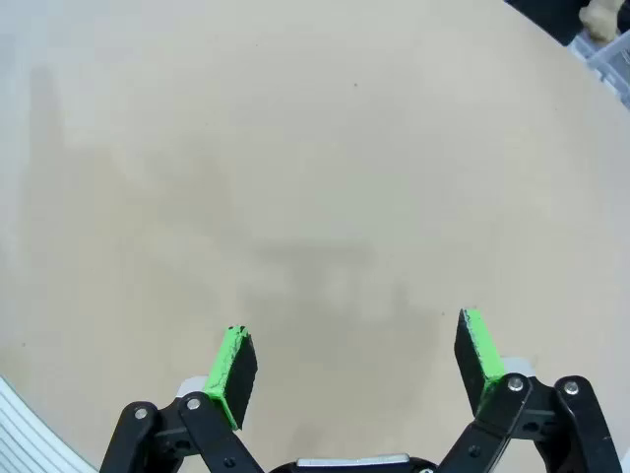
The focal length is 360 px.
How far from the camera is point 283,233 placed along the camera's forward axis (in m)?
0.264

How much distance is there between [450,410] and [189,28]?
42.4 cm

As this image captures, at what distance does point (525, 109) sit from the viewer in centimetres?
27.1

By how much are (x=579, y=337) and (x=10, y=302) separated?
53.1 cm

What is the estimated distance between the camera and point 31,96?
0.308 meters

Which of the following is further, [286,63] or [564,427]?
[286,63]

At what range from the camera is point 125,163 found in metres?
0.285

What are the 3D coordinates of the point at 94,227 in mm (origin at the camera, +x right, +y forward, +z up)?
(-189, 276, 17)

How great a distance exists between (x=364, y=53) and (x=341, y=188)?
0.437 feet

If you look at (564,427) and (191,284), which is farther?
(191,284)

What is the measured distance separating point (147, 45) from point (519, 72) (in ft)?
1.234

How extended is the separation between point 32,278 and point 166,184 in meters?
0.167

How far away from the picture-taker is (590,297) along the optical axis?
0.245 metres

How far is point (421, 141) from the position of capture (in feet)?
0.885

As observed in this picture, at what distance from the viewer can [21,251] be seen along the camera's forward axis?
275mm

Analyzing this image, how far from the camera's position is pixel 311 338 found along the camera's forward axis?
25.1 centimetres

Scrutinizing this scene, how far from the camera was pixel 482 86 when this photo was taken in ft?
0.905

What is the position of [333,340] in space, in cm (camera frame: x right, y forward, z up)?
(1.6, 25.0, -6.7)

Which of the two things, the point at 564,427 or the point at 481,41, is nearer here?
the point at 564,427

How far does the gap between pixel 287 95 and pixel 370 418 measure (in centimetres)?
26.5

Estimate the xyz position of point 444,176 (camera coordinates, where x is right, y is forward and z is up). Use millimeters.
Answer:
(105, 265, 54)
